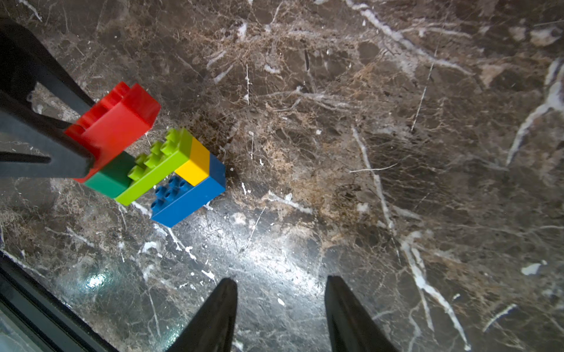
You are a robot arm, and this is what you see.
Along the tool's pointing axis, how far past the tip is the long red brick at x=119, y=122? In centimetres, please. 5.2 cm.
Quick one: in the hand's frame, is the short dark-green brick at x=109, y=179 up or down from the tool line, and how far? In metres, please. 0.027 m up.
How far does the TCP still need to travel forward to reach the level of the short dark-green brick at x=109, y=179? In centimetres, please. 5.3 cm.
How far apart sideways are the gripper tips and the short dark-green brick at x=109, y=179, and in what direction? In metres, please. 0.115 m left.
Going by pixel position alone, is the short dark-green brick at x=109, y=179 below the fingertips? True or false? False.
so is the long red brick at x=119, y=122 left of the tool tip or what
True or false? True.
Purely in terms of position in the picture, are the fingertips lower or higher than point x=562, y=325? Higher.
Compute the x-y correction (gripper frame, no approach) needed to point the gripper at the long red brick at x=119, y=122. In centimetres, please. 9.5 cm left, 6.2 cm up.
